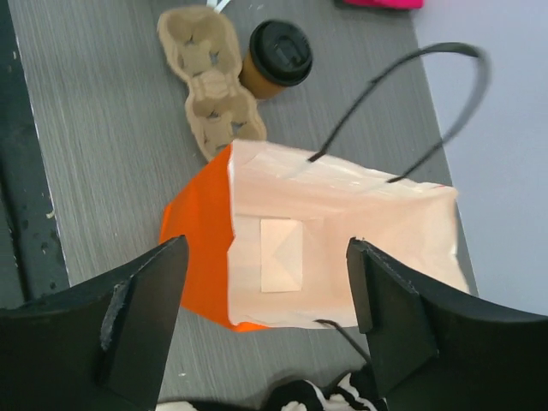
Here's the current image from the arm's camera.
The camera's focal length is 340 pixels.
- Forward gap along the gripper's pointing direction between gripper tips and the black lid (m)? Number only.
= 0.342
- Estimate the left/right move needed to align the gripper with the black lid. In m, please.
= right by 0.005
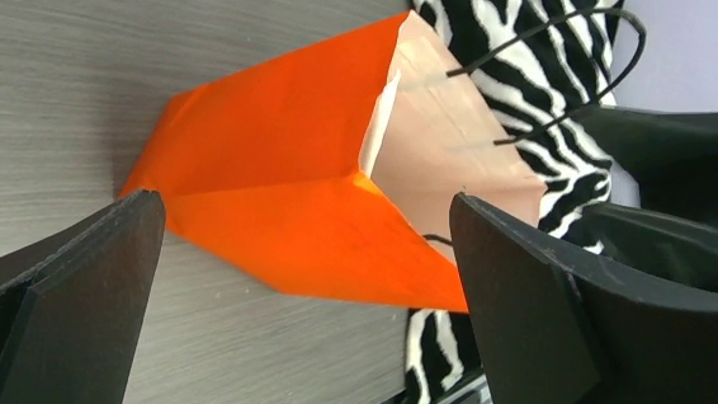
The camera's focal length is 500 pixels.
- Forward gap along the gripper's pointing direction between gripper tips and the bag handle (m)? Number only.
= 0.143
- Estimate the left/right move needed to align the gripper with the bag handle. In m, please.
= right by 0.142
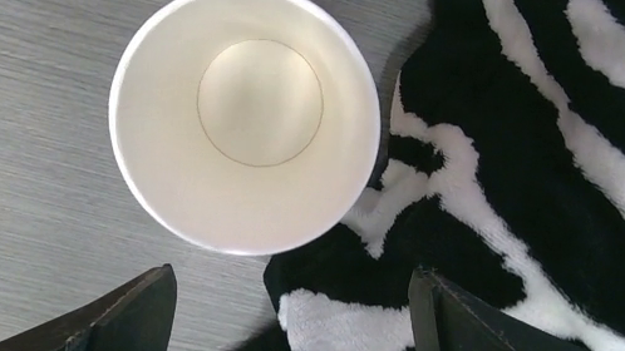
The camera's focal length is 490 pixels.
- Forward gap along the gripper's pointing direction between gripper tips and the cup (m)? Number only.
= 0.119
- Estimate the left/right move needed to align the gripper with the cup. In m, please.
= left by 0.027
